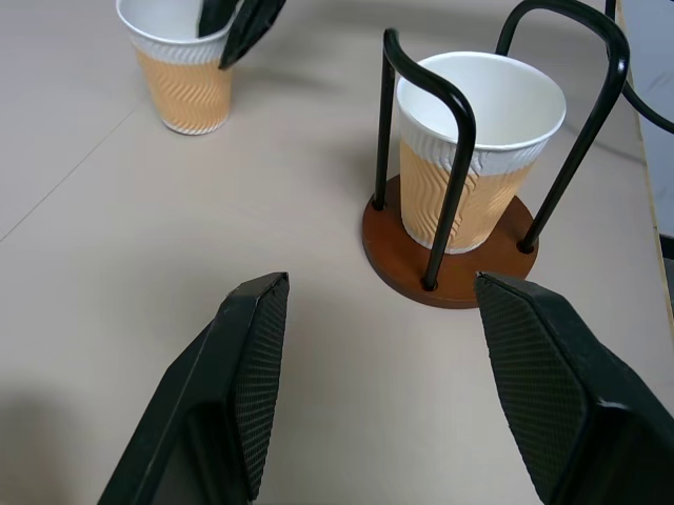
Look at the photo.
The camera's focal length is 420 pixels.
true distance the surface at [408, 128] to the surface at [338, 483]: 16.3cm
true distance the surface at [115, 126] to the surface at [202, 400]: 33.8cm
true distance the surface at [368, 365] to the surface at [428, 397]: 3.3cm
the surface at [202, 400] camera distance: 6.0cm
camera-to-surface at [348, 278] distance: 24.6cm
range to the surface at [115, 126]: 33.1cm
